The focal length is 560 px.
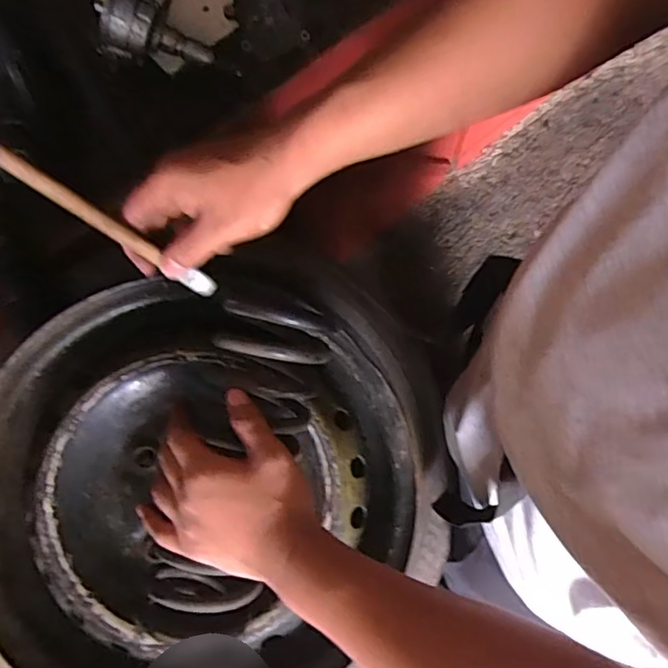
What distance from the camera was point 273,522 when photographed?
0.348 metres

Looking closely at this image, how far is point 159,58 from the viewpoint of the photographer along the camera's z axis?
0.732m

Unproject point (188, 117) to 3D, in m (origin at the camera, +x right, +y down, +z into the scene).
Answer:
(-0.177, -0.263, 0.710)

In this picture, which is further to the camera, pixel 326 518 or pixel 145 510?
pixel 326 518

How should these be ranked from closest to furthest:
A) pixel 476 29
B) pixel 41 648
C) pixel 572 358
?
1. pixel 572 358
2. pixel 476 29
3. pixel 41 648

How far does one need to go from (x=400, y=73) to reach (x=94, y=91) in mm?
510

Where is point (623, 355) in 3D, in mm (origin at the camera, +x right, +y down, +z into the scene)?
(134, 10, 253)

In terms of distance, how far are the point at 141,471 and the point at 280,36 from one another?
55.4 centimetres

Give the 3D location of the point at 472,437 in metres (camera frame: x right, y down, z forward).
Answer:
(0.108, 0.081, 0.424)

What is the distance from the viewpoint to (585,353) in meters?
0.274

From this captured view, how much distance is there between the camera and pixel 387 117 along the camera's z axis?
1.170 feet

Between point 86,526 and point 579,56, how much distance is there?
0.503 meters

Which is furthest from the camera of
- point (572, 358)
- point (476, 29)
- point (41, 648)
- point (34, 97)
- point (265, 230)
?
point (34, 97)

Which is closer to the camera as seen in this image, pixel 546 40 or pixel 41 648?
pixel 546 40

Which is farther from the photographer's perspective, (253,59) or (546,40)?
(253,59)

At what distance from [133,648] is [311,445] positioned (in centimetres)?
21.9

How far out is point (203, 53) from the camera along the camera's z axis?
708 mm

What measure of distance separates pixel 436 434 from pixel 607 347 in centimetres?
38.2

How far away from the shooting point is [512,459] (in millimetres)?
330

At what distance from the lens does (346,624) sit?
30.8cm

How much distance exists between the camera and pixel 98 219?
358mm

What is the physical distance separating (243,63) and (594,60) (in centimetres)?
48.8

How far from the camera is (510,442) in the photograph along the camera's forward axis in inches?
13.02
